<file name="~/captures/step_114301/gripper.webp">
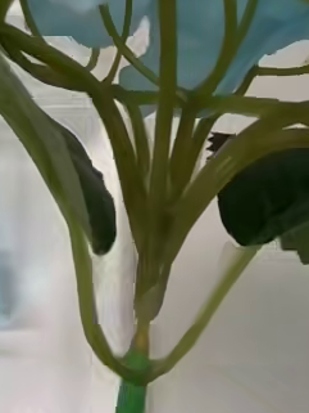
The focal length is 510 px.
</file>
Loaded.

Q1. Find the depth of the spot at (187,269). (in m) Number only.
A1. 0.322

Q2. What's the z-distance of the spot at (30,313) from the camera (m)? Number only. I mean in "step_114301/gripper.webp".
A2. 0.320

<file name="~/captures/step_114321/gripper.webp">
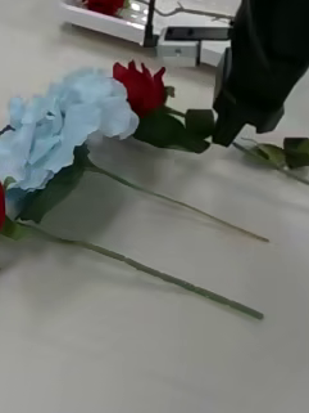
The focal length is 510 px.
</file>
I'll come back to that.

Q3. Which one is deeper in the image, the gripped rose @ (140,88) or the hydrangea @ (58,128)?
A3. gripped rose

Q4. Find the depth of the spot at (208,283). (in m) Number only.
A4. 0.459

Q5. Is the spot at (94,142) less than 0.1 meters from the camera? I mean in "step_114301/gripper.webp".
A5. nope

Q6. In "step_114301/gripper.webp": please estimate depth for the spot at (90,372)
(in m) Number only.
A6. 0.314

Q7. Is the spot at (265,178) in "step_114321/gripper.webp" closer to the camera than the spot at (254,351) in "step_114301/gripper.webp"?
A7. nope

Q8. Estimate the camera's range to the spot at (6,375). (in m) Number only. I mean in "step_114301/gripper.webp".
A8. 0.317

